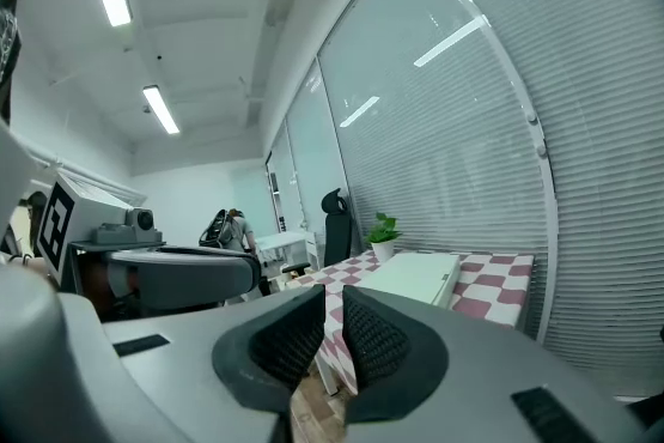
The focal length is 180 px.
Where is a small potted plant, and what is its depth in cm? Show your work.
Location: (382, 235)
Edges: (375, 257), (390, 218)
Size in pixels = √((390 - 375)² + (257 - 218)²) = 42 px
Physical size ≈ 19.9 cm
Distance = focal length · physical size / size in pixels = 180 · 19.9 / 42 = 85.3 cm
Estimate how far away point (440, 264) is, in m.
0.498
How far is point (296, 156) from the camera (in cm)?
218.8
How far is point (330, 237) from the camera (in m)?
1.409
